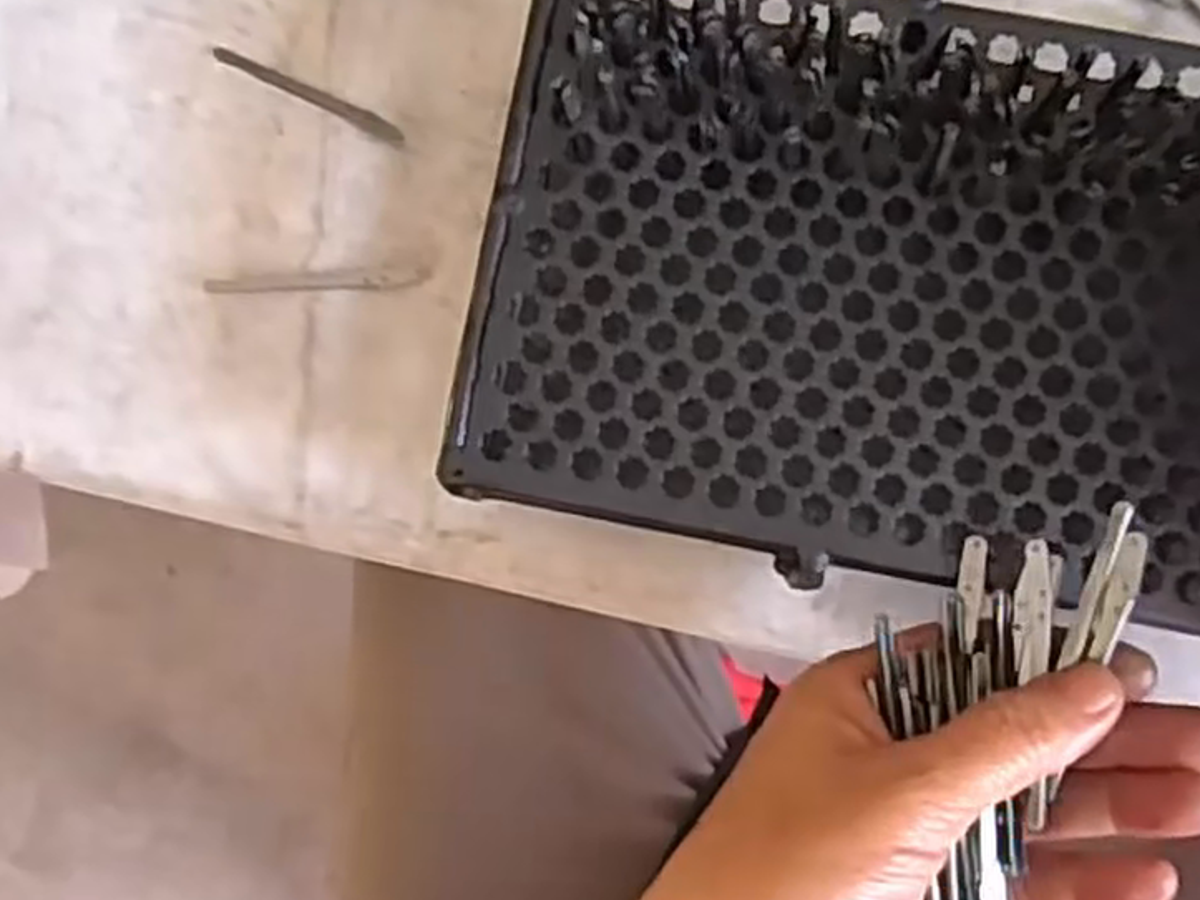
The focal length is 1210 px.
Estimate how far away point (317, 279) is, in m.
0.37
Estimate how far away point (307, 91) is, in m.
0.37
